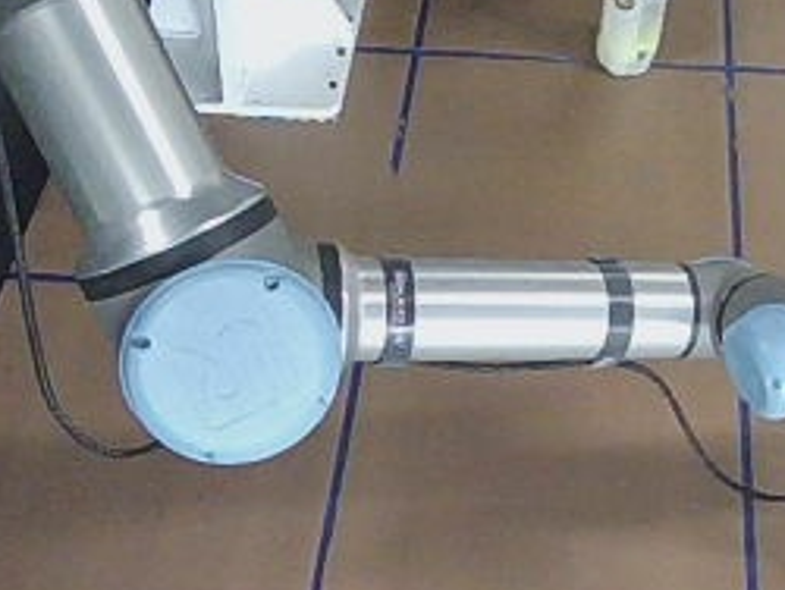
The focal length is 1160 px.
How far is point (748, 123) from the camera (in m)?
1.412
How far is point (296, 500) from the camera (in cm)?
111.8
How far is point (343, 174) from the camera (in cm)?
136.0
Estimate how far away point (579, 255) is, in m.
1.294
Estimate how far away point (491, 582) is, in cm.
106.9
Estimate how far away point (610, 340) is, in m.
0.855
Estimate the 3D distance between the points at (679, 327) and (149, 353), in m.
0.408
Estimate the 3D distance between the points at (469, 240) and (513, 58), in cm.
30.9
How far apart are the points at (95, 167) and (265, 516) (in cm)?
56.6
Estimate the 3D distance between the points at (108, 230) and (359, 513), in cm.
54.5
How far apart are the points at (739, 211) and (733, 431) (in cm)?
29.7
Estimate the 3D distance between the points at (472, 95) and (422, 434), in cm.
49.1
